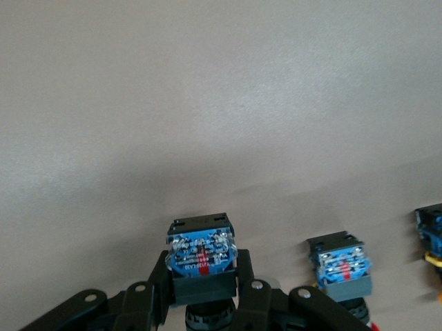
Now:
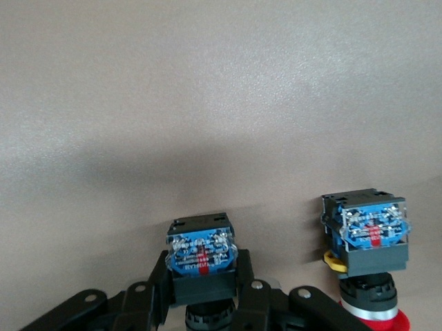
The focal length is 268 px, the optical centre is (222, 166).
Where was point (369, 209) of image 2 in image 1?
[339, 253]
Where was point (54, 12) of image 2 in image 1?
[98, 125]
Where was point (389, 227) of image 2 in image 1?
[355, 264]
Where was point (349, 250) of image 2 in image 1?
[327, 284]
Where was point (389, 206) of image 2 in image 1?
[353, 249]
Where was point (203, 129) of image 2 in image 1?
[212, 198]
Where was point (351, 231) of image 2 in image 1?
[327, 269]
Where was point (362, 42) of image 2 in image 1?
[324, 125]
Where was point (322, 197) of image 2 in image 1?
[307, 241]
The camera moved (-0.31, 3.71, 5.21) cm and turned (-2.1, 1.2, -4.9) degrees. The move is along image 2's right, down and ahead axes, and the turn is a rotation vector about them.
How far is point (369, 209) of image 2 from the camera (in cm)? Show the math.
In image 1: (339, 253)
Lens distortion: small
Without the rotation = (339, 253) rotated by (2.1, -1.2, 4.9) degrees = (324, 251)
Shift in x = 324 - 369 = -45 px
Pixels from centre = 324 - 222 = 102 px
Depth = (focal length * move right - pixels from centre * move ahead) / shift = (268 * (-0.31) - 102 * 5.21) / (-45) = (-83.08 - 531.42) / (-45) = -614.5 / (-45) = 13.7 cm
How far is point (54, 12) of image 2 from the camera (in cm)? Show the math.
In image 1: (98, 125)
Lens distortion: small
Without the rotation = (98, 125) rotated by (2.1, -1.2, 4.9) degrees = (95, 104)
Shift in y = 104 - 12 = 92 px
Pixels from centre = 104 - 166 = -62 px
Depth = (focal length * move down - pixels from centre * move ahead) / shift = (268 * 3.71 - (-62) * 5.21) / 92 = (994.28 - (-323.02)) / 92 = 1317.3 / 92 = 14.3 cm
